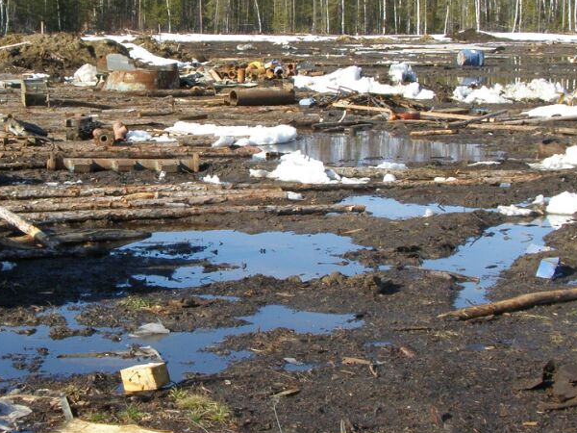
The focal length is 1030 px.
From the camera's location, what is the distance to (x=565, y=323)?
8.66m

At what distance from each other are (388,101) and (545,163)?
35.6 ft

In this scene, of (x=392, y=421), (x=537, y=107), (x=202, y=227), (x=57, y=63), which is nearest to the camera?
(x=392, y=421)

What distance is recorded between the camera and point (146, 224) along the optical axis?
1290 centimetres

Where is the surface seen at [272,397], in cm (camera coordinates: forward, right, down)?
(659, -10, 115)

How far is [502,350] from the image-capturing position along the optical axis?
785cm

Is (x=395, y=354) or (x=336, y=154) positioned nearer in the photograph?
(x=395, y=354)

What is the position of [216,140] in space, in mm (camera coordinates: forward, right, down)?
(20455, -1422, -1514)

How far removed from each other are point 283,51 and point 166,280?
2116 inches

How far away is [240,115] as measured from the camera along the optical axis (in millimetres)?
26229

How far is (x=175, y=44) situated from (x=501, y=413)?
5393 cm

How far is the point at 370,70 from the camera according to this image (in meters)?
43.0

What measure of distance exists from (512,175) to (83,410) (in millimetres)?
11813

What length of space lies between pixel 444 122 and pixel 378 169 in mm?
8526

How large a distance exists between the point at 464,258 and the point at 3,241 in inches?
194

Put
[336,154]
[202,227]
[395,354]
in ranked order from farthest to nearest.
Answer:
1. [336,154]
2. [202,227]
3. [395,354]

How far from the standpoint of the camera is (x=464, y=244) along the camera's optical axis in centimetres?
1195

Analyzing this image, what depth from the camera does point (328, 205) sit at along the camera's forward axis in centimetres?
1417

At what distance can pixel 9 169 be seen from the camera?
16206 millimetres

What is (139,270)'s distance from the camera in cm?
1037

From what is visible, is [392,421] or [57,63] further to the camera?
[57,63]

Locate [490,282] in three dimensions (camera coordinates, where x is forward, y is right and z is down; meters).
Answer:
(10.09, 1.91, 0.63)

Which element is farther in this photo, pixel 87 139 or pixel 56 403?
pixel 87 139
